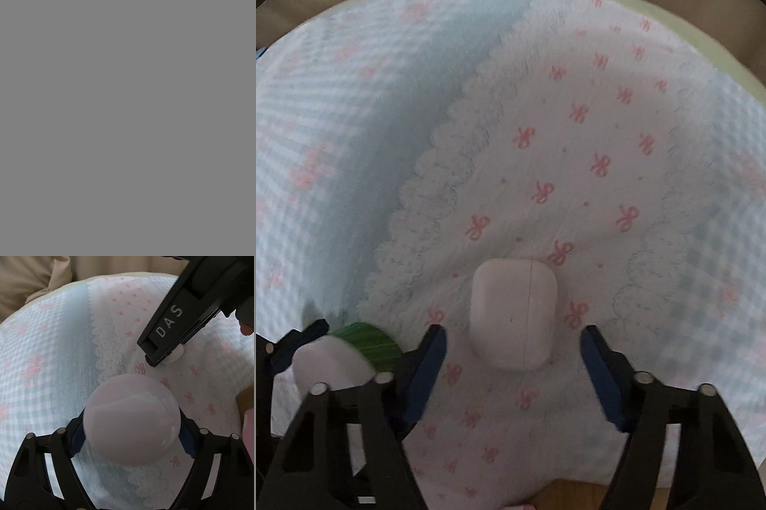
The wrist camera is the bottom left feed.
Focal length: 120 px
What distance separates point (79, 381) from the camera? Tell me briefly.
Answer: Depth: 134 mm.
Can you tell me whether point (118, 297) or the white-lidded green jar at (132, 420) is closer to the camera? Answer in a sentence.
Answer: The white-lidded green jar at (132, 420) is nearer.
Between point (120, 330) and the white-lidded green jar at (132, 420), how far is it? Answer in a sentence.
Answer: My estimate is 137 mm.
